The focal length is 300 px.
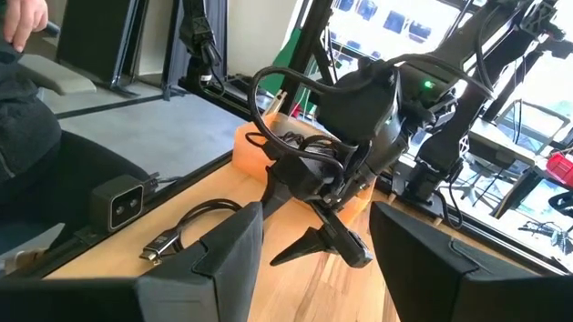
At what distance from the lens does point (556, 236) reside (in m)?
2.57

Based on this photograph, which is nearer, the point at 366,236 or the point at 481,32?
the point at 481,32

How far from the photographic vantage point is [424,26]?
2.98 metres

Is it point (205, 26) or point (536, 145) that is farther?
point (536, 145)

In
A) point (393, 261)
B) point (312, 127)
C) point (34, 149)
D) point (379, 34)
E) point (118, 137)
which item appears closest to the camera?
point (393, 261)

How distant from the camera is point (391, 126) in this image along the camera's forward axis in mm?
279

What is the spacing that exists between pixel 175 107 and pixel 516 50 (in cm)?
276.9

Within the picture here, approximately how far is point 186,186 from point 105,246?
5.78 inches

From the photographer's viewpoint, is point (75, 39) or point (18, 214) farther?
point (75, 39)

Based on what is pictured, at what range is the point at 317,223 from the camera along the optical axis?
48.2 centimetres

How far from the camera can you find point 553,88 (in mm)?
2627

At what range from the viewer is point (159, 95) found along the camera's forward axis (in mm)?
2942

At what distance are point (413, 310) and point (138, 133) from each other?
2.42 meters

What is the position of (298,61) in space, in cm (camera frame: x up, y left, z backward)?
(21.7, -2.6, -64.0)

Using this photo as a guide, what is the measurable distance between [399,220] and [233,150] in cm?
46.3

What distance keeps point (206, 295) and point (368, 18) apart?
11.628ft

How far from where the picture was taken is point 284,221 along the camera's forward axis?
45.4cm

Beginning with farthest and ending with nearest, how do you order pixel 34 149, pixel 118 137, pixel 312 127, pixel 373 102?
pixel 118 137 > pixel 312 127 > pixel 34 149 > pixel 373 102

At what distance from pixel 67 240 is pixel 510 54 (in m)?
0.63

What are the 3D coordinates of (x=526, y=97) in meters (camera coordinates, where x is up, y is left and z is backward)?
(0.598, -2.272, -2.708)

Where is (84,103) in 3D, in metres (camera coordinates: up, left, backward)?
(0.451, 1.576, -2.305)

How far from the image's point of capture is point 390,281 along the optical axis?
0.288ft

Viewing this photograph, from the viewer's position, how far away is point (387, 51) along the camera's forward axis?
3156mm
